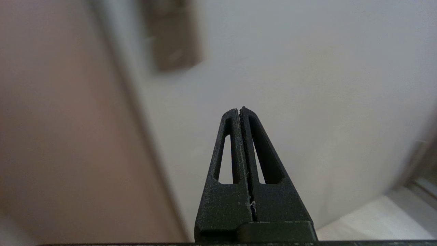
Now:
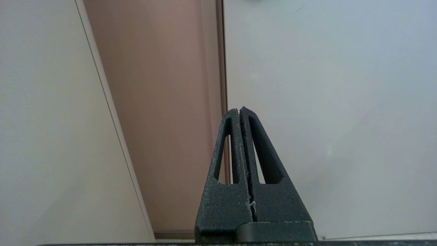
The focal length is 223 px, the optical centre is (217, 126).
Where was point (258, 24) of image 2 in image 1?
[174, 111]
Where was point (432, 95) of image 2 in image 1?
[350, 117]
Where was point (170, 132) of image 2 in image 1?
[103, 234]
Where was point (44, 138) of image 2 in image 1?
out of view
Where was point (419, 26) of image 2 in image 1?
[333, 69]
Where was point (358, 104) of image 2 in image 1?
[295, 144]
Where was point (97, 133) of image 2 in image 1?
out of view
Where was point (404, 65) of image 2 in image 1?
[326, 103]
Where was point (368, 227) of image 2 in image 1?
[319, 222]
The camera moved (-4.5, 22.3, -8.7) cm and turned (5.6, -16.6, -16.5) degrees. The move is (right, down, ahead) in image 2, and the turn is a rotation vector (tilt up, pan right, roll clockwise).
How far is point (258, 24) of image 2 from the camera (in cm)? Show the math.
Match in image 1: (174, 111)
Lens distortion: small
With the camera's turn undone = (174, 111) rotated by (-5.6, 16.6, 16.5) degrees = (241, 131)
Disparity in y = 131 - 24 = 107 px
Pixels from centre = 131 - 126 = 5 px
Depth = (focal length * move down - pixels from centre * move ahead) / disparity = (223 * 22.3 - 5 * (-8.7)) / 107 = (4972.9 - (-43.5)) / 107 = 5016.4 / 107 = 46.9 cm
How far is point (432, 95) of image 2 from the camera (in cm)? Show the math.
Match in image 1: (350, 117)
Lens distortion: small
With the camera's turn undone = (350, 117) rotated by (-5.6, 16.6, 16.5) degrees = (453, 199)
Disparity in y = 199 - 95 = 104 px
Pixels from centre = 199 - 126 = 73 px
Depth = (focal length * move down - pixels from centre * move ahead) / disparity = (223 * 22.3 - 73 * (-8.7)) / 104 = (4972.9 - (-635.1)) / 104 = 5608 / 104 = 53.9 cm
